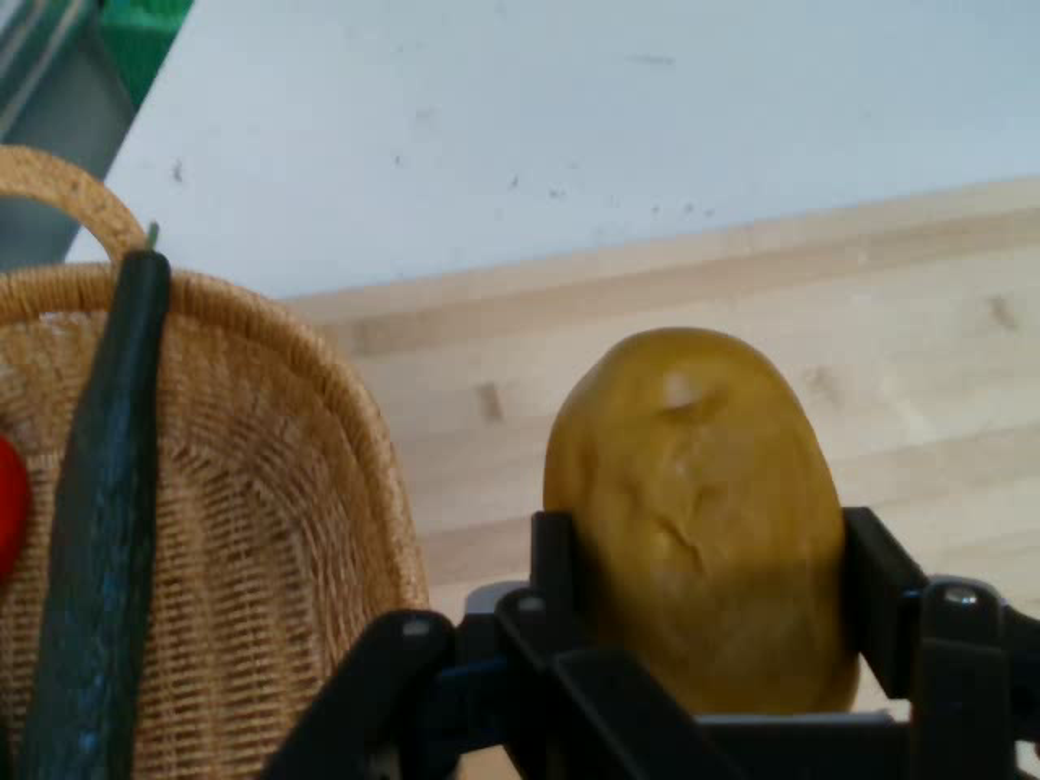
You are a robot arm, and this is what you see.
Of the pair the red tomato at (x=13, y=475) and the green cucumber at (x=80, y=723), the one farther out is the red tomato.
